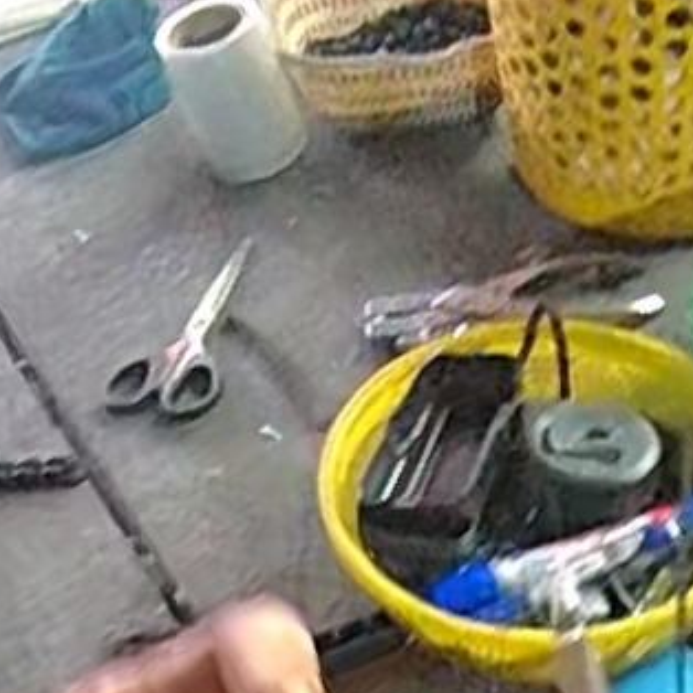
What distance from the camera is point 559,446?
1.943ft

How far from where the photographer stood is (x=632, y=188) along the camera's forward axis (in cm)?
78.6

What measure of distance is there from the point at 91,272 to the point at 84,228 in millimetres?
49

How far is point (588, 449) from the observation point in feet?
1.933

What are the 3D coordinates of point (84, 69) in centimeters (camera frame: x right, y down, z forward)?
(-20.3, -21.5, 101.8)

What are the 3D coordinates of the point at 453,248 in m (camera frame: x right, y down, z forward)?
(0.068, -0.062, 0.826)

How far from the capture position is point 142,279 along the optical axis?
0.844 m

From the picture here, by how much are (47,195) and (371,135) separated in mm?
240

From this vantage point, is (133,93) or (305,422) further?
(133,93)

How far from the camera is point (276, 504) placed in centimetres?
66.6

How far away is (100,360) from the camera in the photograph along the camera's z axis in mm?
778

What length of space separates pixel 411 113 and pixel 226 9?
0.151 m

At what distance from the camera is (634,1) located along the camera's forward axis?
687mm

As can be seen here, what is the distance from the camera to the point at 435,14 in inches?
39.84

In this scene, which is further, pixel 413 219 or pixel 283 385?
pixel 413 219

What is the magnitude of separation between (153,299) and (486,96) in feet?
0.946

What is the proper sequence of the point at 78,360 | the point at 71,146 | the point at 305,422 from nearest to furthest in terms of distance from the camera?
the point at 305,422 < the point at 78,360 < the point at 71,146

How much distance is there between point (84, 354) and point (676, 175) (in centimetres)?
36.9

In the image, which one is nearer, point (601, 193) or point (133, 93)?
point (601, 193)

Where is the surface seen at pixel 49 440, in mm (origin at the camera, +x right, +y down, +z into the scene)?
(-163, 51, 730)

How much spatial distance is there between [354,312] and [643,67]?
0.717 feet

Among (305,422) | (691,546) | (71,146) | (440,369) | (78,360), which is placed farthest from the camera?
(71,146)

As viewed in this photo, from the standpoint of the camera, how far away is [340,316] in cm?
77.7
